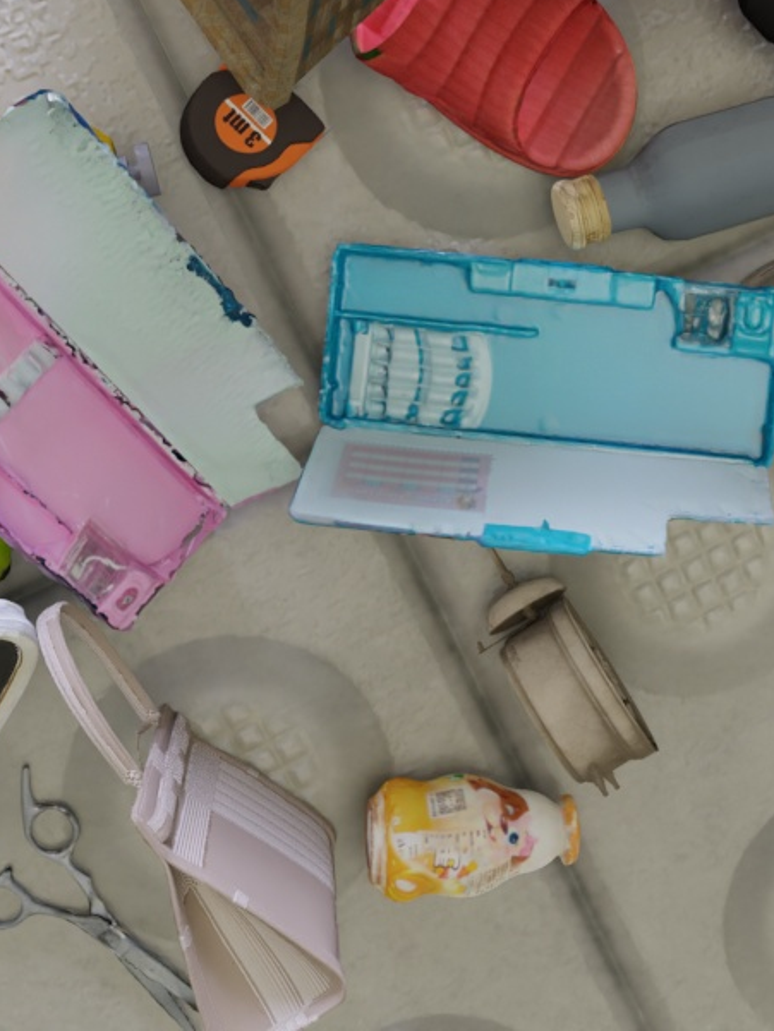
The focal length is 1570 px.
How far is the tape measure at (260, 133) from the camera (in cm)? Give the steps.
Edges: (207, 182), (295, 94)
Real span ≈ 6.0 cm
Span in pixels = √((295 - 207)² + (182 - 94)²) = 124 px
Depth = focal length × real span / span in pixels = 1570 × 6.0 / 124 = 76.0 cm
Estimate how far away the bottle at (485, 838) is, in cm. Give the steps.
Edges: (366, 841), (579, 830)
Real span ≈ 11.1 cm
Span in pixels = √((579 - 366)² + (841 - 830)²) = 213 px
Depth = focal length × real span / span in pixels = 1570 × 11.1 / 213 = 81.8 cm
